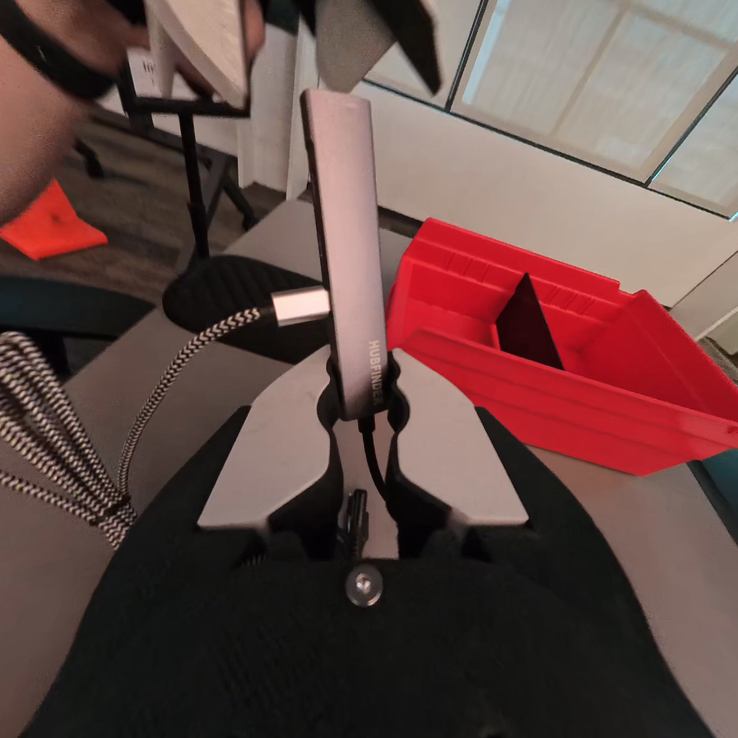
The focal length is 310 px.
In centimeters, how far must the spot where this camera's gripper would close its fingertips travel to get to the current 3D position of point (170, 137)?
167.5

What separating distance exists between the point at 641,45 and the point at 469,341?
294.3 centimetres

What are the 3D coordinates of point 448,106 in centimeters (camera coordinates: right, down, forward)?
(55.1, -181.2, 213.8)

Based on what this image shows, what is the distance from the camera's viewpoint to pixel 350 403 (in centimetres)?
11.5

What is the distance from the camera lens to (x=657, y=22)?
177.5cm

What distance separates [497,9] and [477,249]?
2.545m

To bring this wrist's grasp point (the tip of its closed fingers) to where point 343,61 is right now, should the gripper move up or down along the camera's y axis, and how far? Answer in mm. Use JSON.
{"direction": "up", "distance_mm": 140}

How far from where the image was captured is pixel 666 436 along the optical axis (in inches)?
9.69

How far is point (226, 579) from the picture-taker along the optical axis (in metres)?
0.051

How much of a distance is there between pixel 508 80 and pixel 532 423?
8.908 feet

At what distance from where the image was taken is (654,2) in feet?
5.682

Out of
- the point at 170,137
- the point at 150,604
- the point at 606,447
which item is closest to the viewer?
the point at 150,604

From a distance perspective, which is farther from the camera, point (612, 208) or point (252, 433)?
point (612, 208)

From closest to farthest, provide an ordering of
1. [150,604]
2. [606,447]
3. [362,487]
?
[150,604] < [362,487] < [606,447]

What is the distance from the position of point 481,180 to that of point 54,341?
2.702m

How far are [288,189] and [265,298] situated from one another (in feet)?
7.557

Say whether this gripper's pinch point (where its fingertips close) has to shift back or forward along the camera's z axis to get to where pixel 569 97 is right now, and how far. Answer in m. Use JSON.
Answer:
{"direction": "forward", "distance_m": 1.882}

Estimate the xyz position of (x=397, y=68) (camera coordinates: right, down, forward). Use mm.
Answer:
(189, -1982, 2040)

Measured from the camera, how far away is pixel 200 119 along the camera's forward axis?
2.195m

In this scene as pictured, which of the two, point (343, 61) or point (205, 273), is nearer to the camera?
point (343, 61)

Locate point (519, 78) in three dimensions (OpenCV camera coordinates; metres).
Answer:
(0.977, -1.879, 2.006)

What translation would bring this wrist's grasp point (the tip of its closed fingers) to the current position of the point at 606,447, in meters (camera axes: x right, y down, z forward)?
(0.211, 0.077, 0.129)

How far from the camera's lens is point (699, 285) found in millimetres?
2591

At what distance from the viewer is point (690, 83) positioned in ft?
6.254

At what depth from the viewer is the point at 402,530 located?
212mm

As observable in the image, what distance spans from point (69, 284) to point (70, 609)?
448 mm

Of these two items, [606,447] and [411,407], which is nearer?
[411,407]
